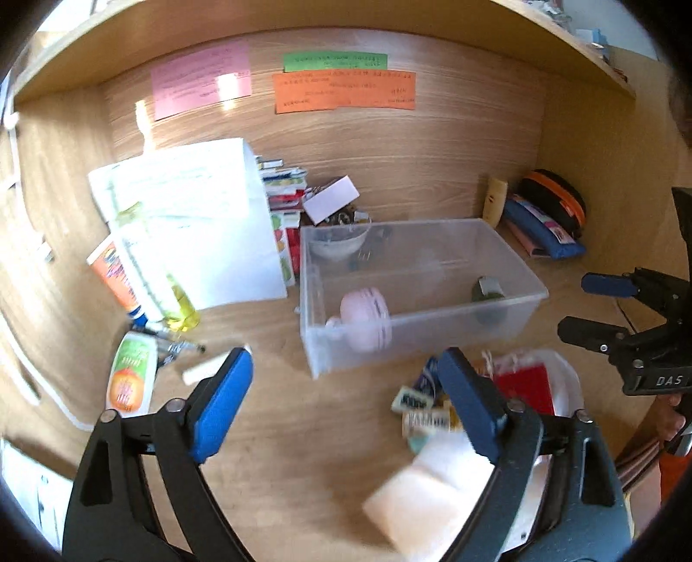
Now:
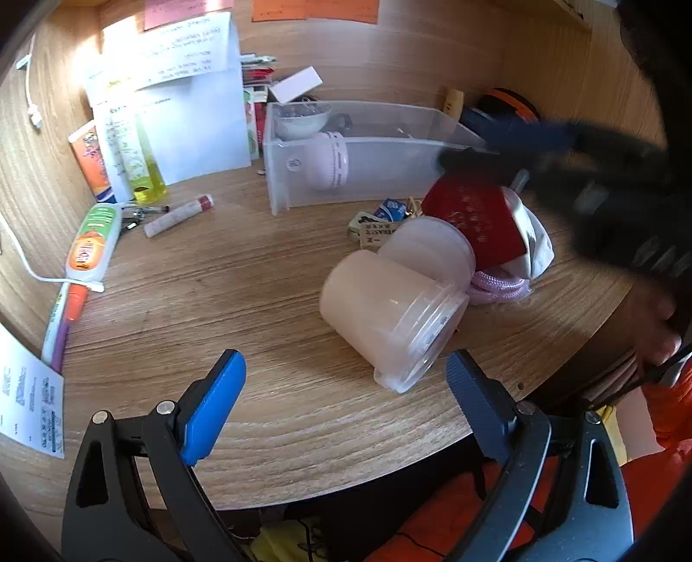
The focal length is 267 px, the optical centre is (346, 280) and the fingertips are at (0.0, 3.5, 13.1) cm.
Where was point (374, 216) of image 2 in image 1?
[416, 391]
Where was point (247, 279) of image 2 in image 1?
[293, 456]
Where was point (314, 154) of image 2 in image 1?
[354, 319]
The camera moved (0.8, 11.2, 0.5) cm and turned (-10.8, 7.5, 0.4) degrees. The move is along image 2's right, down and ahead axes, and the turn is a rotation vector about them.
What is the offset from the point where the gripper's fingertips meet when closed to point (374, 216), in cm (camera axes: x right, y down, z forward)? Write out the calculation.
Same point in image 1: (416, 391)
Lens distortion: too large to triangulate
Estimated depth ~ 23.5 cm
Right of the camera = (x - centre x) * depth / focal length = (374 - 346) * 23.5 / 267 = 2.5 cm
Down from the camera = (y - centre y) * depth / focal length = (216 - 280) * 23.5 / 267 = -5.6 cm
From the fingertips = (right, down, depth) - fingertips = (2.5, -5.6, 23.5) - (0.0, 3.5, 13.1) = (2.5, -9.1, 10.4) cm
Between the fingers? no
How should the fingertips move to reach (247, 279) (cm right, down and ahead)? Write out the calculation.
Same point in image 1: (293, 456)
Lens distortion: too large to triangulate
Estimated depth ~ 19.9 cm
Right of the camera ~ -7.7 cm
Down from the camera ~ 0.0 cm
From the fingertips = (right, down, depth) - fingertips = (-7.7, 0.0, 19.9) - (0.0, 3.5, 13.1) = (-7.7, -3.5, 6.8) cm
Between the fingers? no
